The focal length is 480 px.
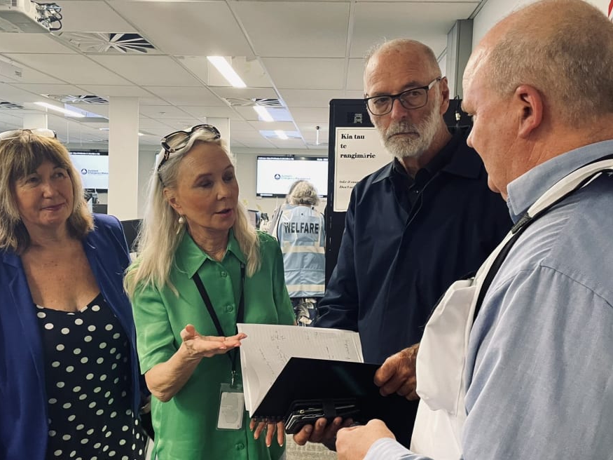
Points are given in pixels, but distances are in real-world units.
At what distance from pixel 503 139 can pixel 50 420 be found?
1.38 meters

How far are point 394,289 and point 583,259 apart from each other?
2.83 ft

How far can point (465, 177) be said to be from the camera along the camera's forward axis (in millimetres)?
1334

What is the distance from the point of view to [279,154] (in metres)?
13.7

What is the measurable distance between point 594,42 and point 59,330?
4.67 ft

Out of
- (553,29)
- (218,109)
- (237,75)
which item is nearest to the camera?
(553,29)

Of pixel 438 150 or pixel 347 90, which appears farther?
pixel 347 90

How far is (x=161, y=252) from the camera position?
1.32 metres

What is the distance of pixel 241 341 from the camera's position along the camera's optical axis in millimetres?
1038

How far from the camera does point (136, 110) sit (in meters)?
6.76

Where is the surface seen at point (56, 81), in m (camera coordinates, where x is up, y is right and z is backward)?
(1.76, -2.97, -5.80)

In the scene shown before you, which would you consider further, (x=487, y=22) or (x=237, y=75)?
(x=237, y=75)

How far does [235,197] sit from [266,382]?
58 cm

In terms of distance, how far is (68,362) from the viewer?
54.7 inches

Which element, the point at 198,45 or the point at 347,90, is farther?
the point at 347,90

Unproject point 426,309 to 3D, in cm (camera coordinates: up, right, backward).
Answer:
(-22, 34, -134)

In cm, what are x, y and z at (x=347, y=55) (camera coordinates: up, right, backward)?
(156, 37, -431)

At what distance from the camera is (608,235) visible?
513mm

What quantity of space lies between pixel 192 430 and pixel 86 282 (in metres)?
0.59

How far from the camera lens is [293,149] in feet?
44.1

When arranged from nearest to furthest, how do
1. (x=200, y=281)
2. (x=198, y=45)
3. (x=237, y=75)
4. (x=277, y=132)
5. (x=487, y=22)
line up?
(x=200, y=281) < (x=487, y=22) < (x=198, y=45) < (x=237, y=75) < (x=277, y=132)

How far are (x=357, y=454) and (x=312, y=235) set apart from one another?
11.8 feet

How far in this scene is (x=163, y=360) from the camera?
4.00 ft
